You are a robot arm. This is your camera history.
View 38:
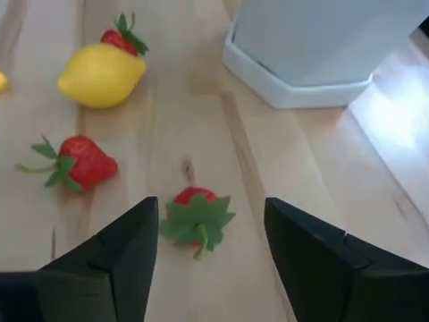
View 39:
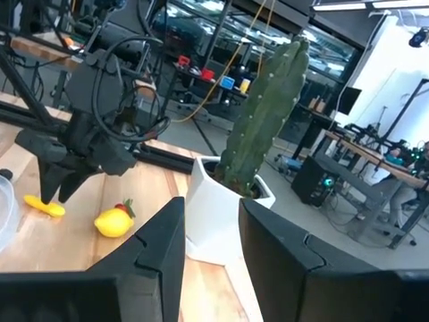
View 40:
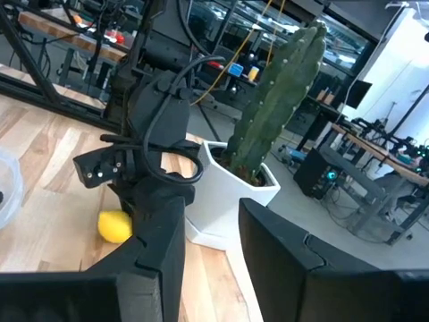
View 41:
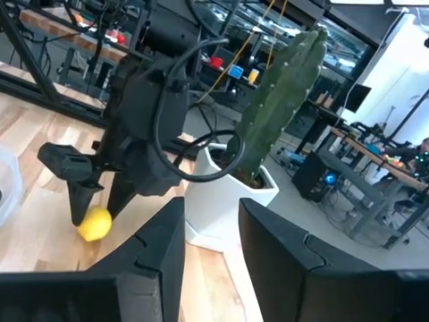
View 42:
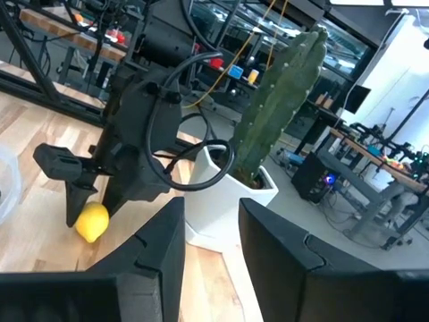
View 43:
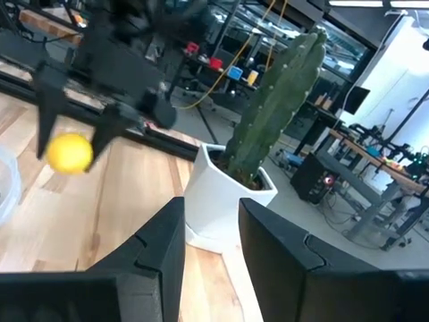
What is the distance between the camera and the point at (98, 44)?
around 254 mm
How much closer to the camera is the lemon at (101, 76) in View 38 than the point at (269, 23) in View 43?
4287 mm
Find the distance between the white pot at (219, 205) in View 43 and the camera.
around 447 mm
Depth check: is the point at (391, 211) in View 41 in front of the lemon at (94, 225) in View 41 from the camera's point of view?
no
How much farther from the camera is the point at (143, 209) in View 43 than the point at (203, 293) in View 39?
79 mm
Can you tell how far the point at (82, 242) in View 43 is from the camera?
around 368 mm
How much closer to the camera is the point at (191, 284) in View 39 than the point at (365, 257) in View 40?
2436 mm
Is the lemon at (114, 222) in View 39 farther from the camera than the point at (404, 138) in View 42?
no
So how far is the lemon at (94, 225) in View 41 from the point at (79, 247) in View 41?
around 39 mm
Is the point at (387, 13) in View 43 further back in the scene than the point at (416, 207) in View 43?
yes
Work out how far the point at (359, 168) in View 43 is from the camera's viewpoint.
around 3686 mm
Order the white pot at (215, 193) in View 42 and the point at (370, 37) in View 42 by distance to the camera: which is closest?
the white pot at (215, 193) in View 42
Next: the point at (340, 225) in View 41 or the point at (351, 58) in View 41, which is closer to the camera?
the point at (340, 225) in View 41
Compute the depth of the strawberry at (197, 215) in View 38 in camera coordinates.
around 149 mm
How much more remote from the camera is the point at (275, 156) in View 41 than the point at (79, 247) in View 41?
around 4216 mm
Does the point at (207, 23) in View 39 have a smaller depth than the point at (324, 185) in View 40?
no
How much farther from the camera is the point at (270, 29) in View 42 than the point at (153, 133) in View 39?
4060 mm
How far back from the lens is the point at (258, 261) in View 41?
around 89 mm
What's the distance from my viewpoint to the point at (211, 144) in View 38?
around 211 mm
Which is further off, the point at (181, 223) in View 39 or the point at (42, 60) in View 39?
the point at (42, 60) in View 39
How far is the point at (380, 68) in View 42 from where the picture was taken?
around 4819 mm
